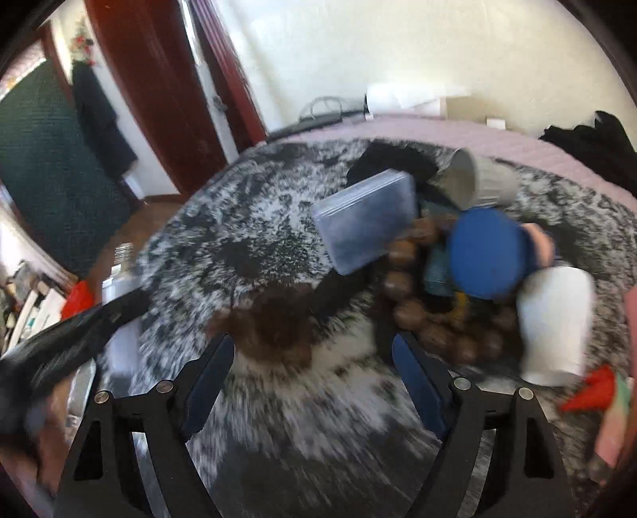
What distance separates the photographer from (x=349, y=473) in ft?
0.327

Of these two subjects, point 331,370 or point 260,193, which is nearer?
point 331,370

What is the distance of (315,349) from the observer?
0.154 m

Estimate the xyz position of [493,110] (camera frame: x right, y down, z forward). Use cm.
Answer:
(37.0, -33.0, 31.3)

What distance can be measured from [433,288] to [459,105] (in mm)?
408

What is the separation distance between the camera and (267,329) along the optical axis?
0.170 metres

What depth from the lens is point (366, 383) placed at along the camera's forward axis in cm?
13.2

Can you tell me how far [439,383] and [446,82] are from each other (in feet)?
1.681

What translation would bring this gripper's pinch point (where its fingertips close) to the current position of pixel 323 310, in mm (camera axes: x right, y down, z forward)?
(6, -10, 39)

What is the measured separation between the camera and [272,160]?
35.5 centimetres

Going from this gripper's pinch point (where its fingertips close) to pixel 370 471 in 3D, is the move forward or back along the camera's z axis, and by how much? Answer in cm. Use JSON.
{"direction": "back", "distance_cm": 3.2}

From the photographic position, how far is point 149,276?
10.40 inches

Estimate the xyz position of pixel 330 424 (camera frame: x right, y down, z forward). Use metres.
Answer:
(0.010, 0.089, 0.121)

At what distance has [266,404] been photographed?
0.138 m

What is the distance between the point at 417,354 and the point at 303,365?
0.082m

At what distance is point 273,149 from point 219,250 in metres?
0.241

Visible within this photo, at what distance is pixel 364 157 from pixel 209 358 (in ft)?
0.654

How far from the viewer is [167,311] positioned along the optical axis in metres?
0.214

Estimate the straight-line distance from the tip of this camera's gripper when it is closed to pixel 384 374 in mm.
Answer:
48

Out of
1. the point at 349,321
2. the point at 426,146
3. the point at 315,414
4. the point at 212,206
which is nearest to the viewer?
the point at 315,414

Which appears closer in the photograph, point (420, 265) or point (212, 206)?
point (420, 265)

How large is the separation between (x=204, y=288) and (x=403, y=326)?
0.179 m

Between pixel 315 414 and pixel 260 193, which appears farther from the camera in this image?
pixel 260 193

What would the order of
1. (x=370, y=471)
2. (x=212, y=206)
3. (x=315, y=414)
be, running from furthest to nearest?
1. (x=212, y=206)
2. (x=315, y=414)
3. (x=370, y=471)

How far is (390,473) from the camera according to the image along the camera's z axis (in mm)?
94

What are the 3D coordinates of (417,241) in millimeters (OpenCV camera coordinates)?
(64, -18, 140)

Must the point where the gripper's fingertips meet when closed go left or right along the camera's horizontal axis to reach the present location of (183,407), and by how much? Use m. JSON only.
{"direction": "left", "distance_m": 0.043}
